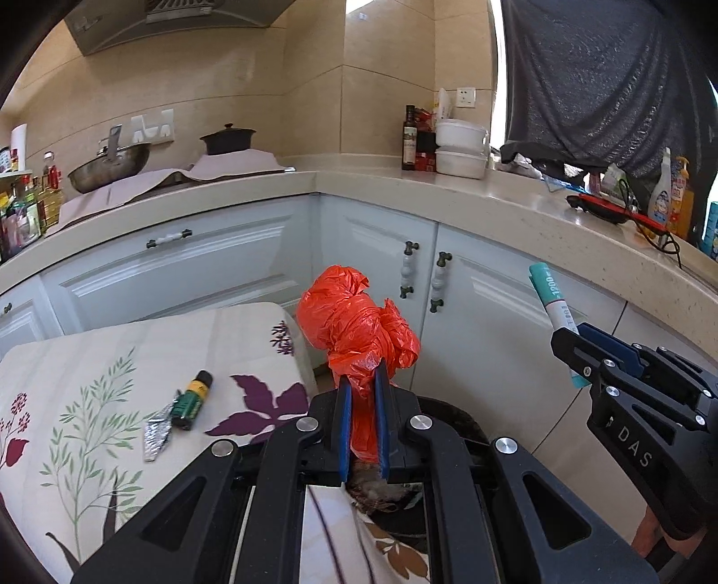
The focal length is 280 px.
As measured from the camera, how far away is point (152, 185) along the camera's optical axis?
461mm

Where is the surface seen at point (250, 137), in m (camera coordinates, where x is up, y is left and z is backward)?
(0.551, 0.378, -0.751)

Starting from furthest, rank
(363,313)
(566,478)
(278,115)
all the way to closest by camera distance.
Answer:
1. (278,115)
2. (566,478)
3. (363,313)

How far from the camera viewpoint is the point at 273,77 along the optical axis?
34.41 inches

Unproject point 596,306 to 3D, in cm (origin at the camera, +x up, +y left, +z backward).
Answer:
(-0.6, -31.5, -27.1)

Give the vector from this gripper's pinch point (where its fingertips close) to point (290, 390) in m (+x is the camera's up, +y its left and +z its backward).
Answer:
(-0.057, 0.075, -0.137)

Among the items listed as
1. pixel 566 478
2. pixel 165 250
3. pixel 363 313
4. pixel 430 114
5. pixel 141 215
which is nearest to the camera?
pixel 363 313

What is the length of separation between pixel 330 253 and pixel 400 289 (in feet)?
0.909

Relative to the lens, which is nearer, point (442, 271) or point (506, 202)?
point (506, 202)

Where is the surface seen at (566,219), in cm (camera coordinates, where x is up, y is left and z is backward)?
(10.4, -25.8, -26.8)

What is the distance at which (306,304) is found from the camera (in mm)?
133

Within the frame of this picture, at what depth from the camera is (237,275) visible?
0.669 meters

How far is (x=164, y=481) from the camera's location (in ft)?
0.499

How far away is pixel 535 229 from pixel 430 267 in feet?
0.749

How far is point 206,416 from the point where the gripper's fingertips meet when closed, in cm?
19.8

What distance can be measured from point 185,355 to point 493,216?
45.6cm

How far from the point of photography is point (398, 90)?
76.8 cm

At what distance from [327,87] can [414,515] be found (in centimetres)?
115.0

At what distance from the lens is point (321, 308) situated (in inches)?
5.08

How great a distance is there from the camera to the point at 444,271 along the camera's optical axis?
45.6cm

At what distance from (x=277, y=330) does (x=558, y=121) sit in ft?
3.332

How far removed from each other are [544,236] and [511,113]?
82.9 cm

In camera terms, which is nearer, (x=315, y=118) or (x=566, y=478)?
(x=566, y=478)

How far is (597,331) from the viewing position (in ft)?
0.406

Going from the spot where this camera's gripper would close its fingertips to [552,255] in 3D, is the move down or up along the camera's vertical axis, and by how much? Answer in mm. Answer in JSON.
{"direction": "up", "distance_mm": 93}

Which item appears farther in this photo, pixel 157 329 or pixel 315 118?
pixel 315 118

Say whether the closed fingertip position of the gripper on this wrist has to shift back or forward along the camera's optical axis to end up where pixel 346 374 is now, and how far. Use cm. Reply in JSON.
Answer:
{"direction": "back", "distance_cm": 2.1}
